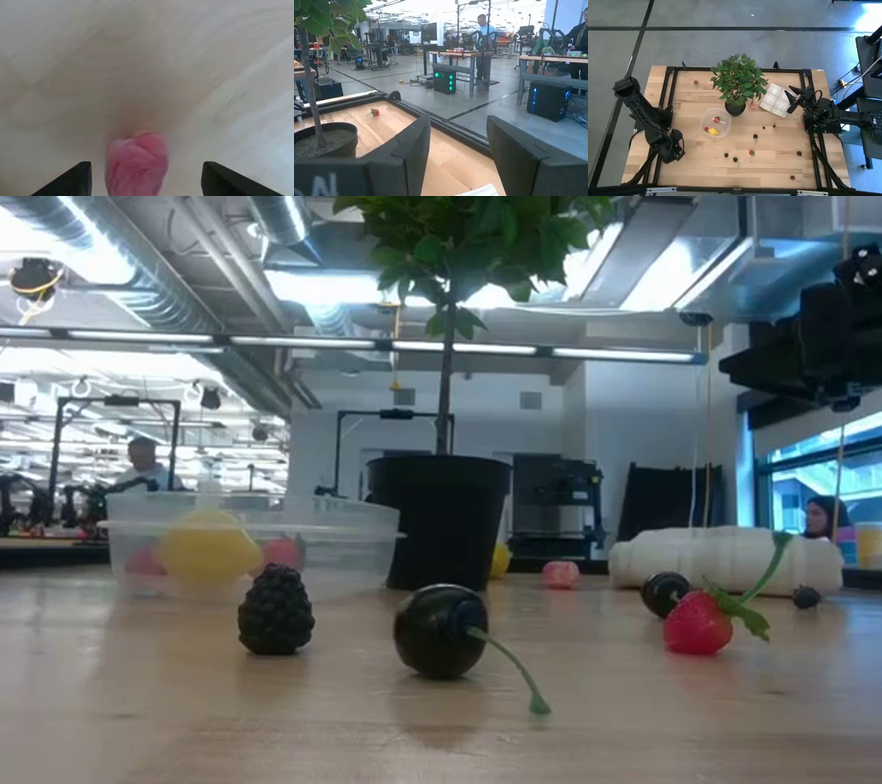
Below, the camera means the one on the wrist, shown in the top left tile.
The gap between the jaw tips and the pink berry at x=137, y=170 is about 11mm.
